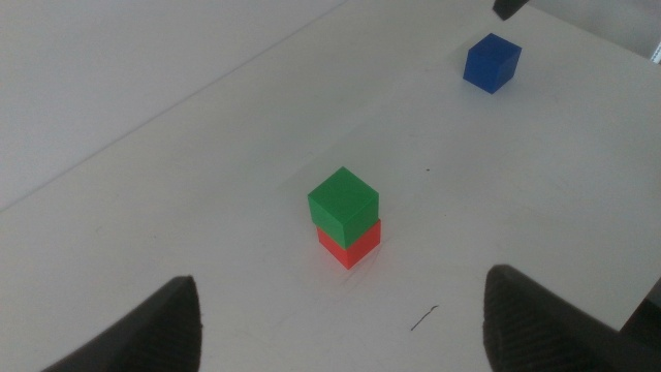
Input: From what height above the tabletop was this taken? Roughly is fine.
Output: 466 millimeters
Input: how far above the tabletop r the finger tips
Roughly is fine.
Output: 353 millimeters
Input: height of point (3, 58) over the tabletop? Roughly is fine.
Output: 192 millimeters
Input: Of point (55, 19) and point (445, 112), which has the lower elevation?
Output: Point (445, 112)
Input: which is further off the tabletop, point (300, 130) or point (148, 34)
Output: Point (148, 34)
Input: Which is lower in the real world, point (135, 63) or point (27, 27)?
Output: Point (135, 63)
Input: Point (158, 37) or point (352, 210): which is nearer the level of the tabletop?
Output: Point (352, 210)
